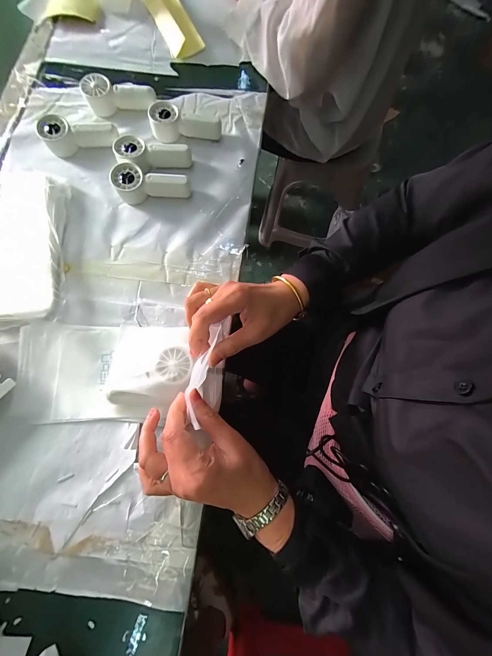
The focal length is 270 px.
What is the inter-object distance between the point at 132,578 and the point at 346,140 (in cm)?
89.1

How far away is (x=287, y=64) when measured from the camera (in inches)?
16.94

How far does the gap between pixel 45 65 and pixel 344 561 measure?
33.86 inches

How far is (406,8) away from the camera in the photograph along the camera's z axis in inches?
16.55

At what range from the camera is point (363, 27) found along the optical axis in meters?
0.49

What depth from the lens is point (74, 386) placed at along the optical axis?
0.34m

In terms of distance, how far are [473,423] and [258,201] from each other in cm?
132.8

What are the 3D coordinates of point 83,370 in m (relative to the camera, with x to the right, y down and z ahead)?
(-0.210, 0.054, 0.346)

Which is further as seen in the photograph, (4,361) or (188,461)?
(4,361)

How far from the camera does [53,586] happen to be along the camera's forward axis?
11.50 inches

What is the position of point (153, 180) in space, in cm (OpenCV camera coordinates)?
(-13.3, -21.2, 38.5)

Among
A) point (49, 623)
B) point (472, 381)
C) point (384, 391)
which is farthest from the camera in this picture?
point (49, 623)

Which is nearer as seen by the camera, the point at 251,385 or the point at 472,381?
the point at 472,381

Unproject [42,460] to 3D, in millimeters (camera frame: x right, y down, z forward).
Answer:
(-243, 157, 318)

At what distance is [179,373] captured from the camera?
315 millimetres

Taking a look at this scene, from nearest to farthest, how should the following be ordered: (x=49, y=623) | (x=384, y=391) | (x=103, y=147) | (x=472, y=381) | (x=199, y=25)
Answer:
(x=472, y=381) → (x=384, y=391) → (x=49, y=623) → (x=103, y=147) → (x=199, y=25)

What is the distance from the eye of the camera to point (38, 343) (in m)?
0.35

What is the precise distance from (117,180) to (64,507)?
42.9cm

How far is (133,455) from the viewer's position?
0.32m

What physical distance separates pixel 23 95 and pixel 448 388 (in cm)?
74.1

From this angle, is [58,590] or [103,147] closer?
[58,590]

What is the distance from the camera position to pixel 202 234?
40.0cm

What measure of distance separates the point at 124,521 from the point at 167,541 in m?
0.05
